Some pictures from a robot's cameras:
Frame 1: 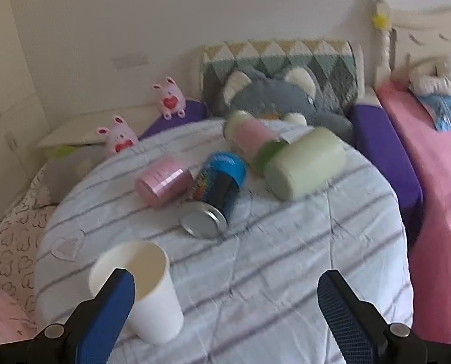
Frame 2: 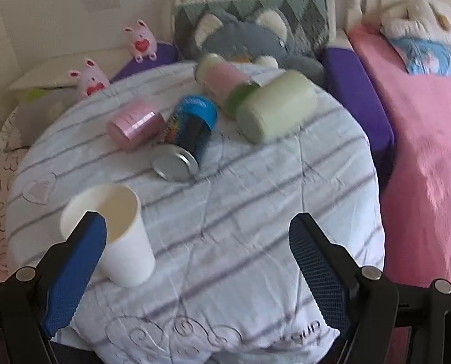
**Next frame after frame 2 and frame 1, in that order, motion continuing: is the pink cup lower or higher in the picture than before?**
lower

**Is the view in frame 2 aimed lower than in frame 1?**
yes

